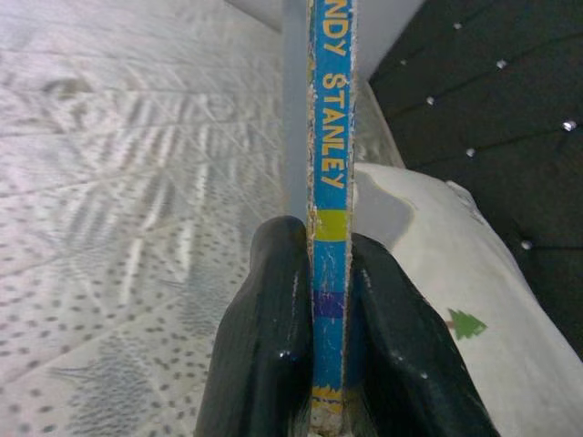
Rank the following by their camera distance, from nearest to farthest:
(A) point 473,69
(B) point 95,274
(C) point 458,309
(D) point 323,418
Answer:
(D) point 323,418, (B) point 95,274, (C) point 458,309, (A) point 473,69

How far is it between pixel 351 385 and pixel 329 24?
68 mm

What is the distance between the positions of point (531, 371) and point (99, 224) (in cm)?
57.8

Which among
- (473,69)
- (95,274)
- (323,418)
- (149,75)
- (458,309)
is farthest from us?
(473,69)

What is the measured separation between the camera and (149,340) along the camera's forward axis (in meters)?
0.407

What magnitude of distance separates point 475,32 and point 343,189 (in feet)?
3.819

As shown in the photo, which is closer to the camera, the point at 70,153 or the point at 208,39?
the point at 70,153

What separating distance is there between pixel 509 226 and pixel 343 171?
0.811 m

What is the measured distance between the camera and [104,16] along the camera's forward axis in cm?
78.8

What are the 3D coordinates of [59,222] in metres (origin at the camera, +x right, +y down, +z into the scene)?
(-0.280, 0.004, 0.441)

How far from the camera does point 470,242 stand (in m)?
0.598

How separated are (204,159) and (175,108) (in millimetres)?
137

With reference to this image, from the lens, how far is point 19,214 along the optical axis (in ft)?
1.387

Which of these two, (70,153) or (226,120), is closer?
(70,153)

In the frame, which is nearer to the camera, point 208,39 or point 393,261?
point 393,261

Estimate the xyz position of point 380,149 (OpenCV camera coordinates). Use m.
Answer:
(0.251, -0.205, 1.089)

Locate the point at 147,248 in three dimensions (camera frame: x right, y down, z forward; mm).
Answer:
(-190, 38, 479)

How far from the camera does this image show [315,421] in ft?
0.234

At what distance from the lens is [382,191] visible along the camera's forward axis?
0.682m

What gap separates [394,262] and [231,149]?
671 mm

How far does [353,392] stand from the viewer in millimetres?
68

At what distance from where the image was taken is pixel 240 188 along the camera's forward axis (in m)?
0.657

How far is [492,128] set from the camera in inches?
33.93
